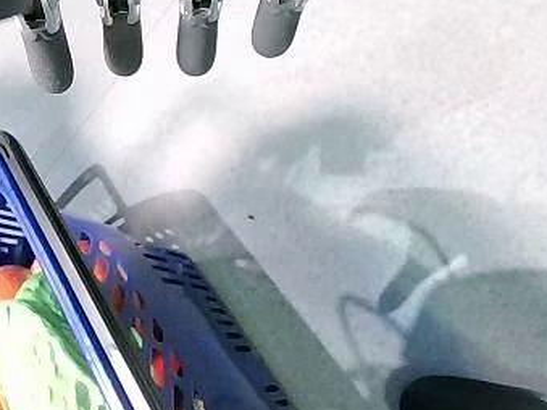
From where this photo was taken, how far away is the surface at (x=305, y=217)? 64.6cm
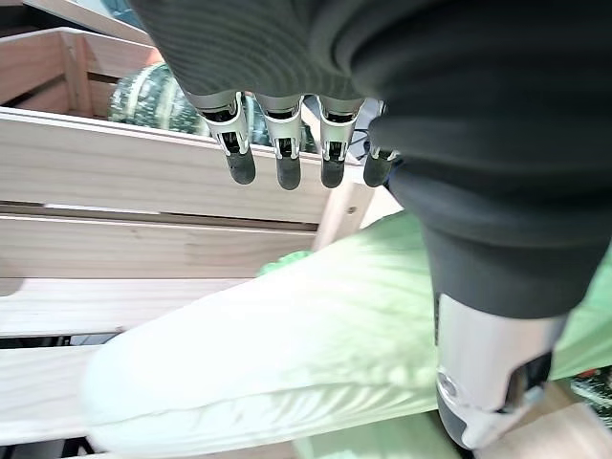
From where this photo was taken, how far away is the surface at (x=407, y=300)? 17.1cm
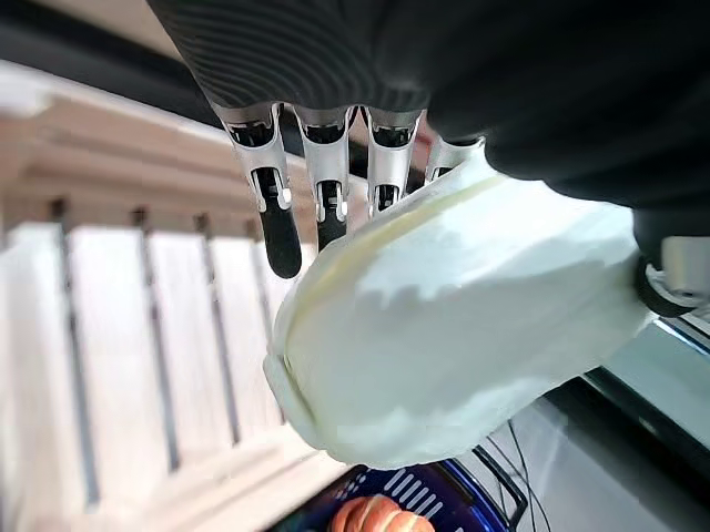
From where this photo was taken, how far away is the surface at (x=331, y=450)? 11.7cm
